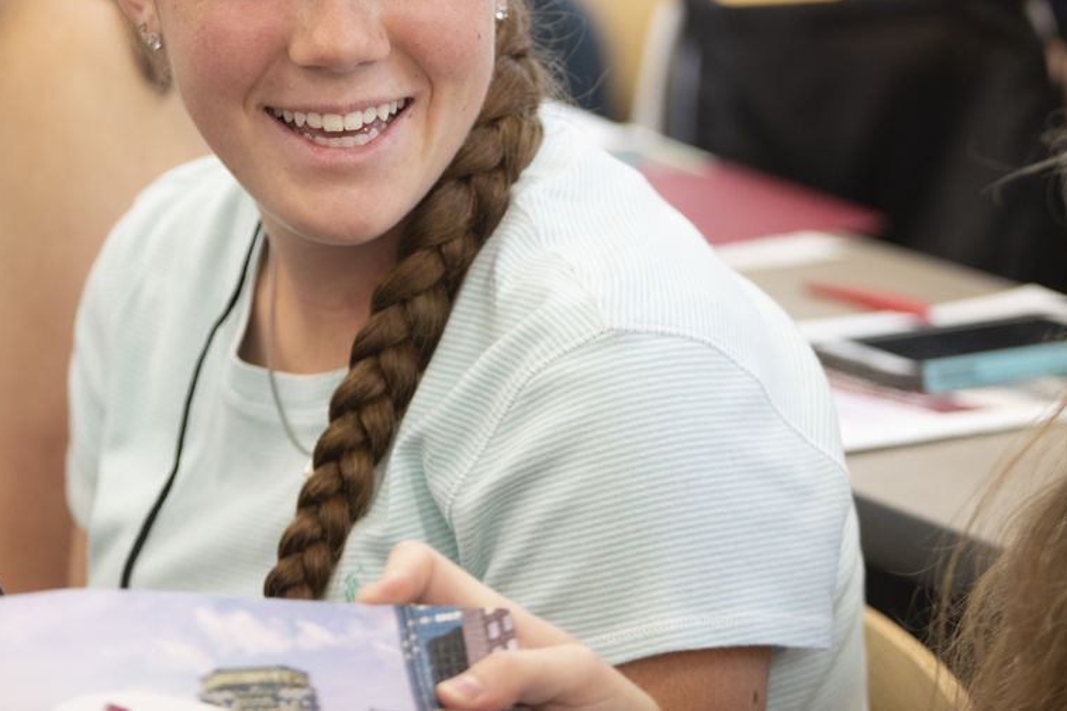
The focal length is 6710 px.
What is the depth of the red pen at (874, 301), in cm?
274.8
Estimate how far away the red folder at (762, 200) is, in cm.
293.1
